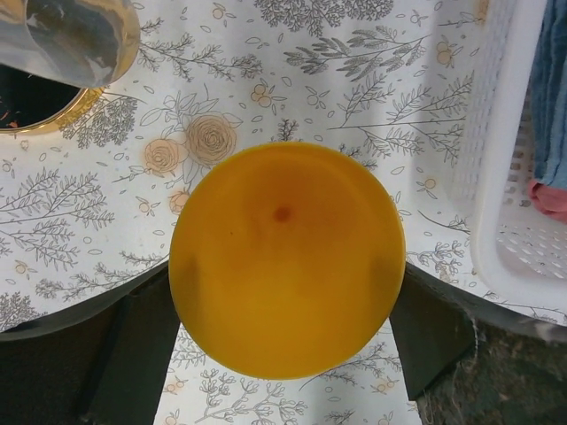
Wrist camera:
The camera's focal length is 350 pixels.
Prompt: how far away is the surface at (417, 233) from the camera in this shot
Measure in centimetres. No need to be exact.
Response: 29cm.

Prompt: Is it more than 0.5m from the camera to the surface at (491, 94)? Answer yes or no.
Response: No.

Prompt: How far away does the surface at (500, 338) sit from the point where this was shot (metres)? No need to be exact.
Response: 0.07m.

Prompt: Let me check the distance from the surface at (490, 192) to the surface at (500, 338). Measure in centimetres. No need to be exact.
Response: 13cm.

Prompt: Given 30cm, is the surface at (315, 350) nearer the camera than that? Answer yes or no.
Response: Yes.

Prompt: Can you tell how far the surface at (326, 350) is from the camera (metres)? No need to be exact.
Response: 0.12m.

